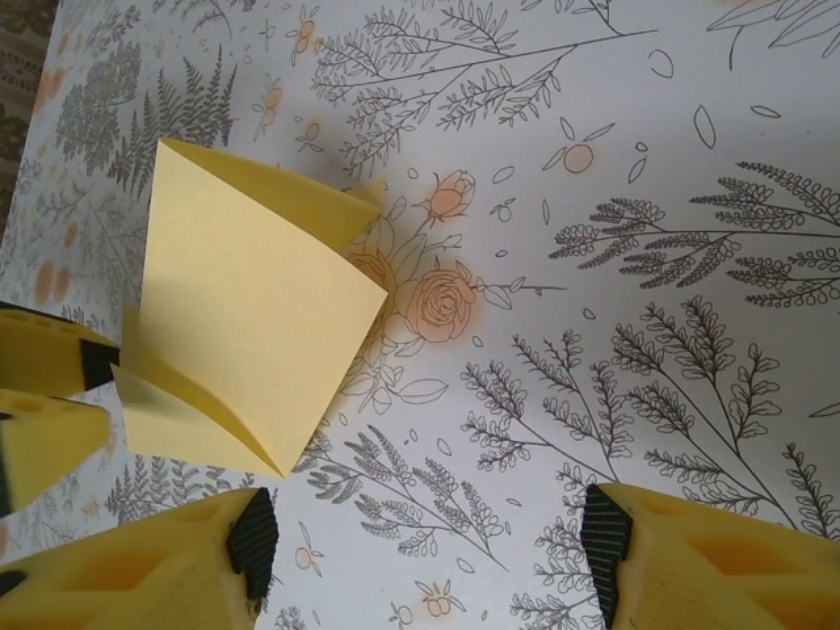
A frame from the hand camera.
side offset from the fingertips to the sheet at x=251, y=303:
Left 6 centimetres
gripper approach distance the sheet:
11 centimetres
